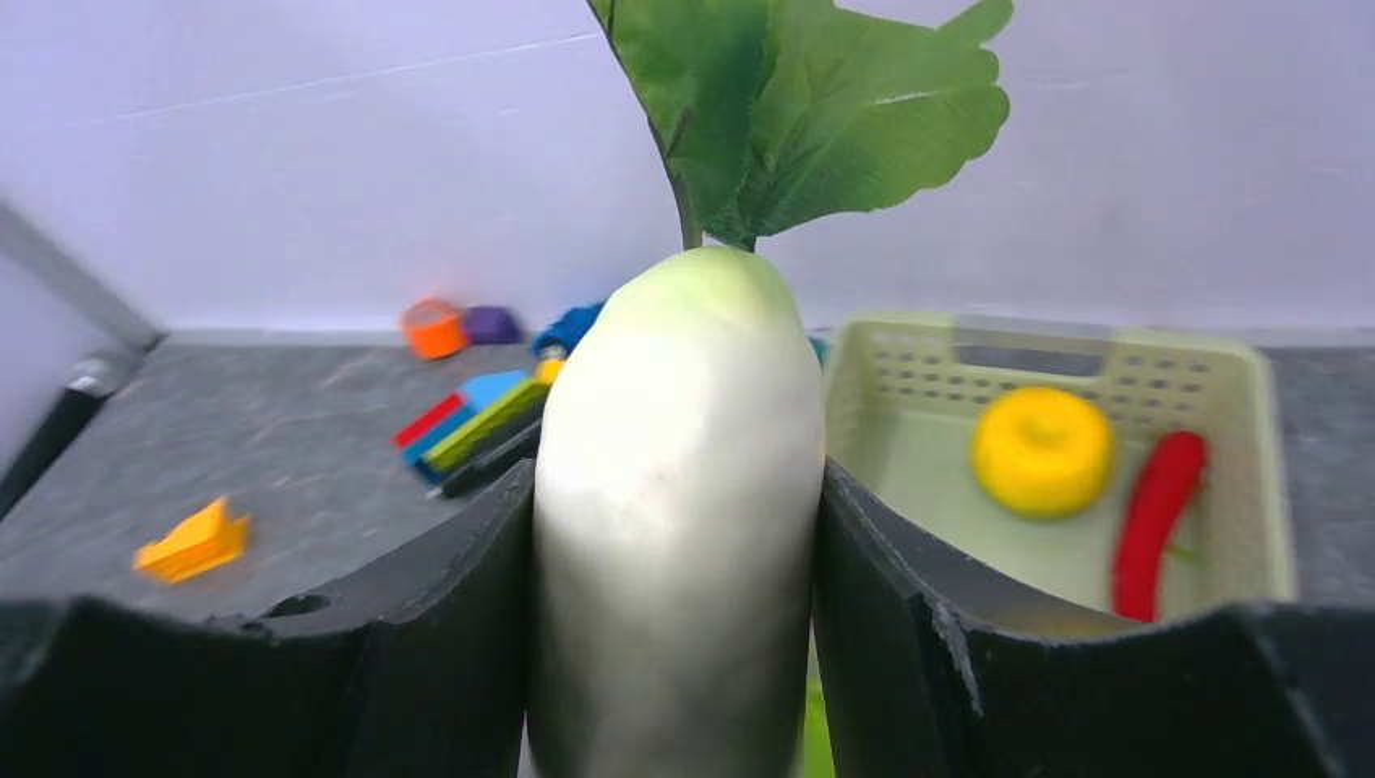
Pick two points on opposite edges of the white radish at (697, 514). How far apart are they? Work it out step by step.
Real span ≈ 4.7 cm
Edges: (536, 510), (815, 517)
Apparent span = √((815 − 536)² + (517 − 510)²) = 279 px
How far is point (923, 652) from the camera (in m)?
0.073
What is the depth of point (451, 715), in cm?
8.2
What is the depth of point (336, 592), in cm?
7.9
